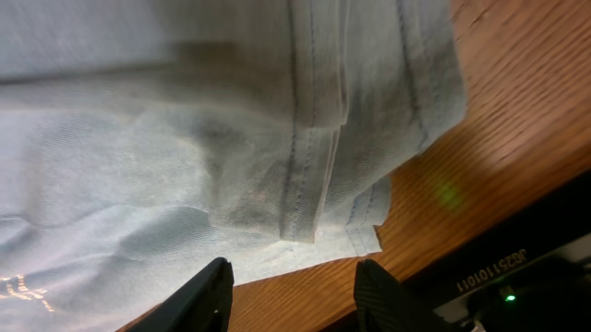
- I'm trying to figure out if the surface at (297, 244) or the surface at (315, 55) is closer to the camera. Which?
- the surface at (315, 55)
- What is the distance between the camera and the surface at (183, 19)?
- 9.2 centimetres
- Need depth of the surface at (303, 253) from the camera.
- 18.1 centimetres
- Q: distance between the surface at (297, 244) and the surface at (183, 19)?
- 12.8 centimetres
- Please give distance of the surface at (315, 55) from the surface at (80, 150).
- 10.0 centimetres
